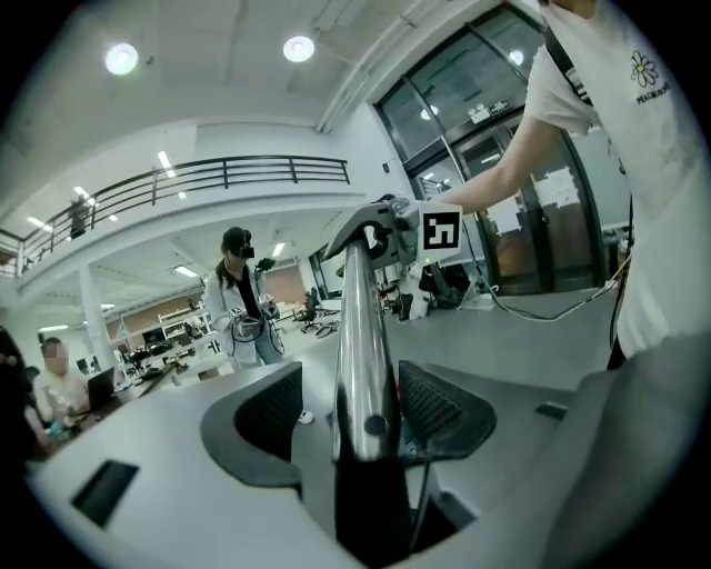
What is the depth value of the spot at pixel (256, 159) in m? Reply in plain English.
Depth: 2.51 metres.
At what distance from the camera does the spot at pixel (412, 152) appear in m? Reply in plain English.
I'd estimate 2.77 metres.
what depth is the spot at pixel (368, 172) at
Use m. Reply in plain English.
Roughly 3.28 metres.
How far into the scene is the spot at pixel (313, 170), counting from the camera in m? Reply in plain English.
The depth is 3.20 metres.
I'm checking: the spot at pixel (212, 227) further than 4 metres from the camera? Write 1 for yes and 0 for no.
0
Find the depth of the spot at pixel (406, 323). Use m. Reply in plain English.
The depth is 2.65 metres.
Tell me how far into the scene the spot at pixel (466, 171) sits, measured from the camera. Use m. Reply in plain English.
2.11 metres or so.
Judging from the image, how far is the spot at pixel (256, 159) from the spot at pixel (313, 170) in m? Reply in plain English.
Just about 1.21 metres.
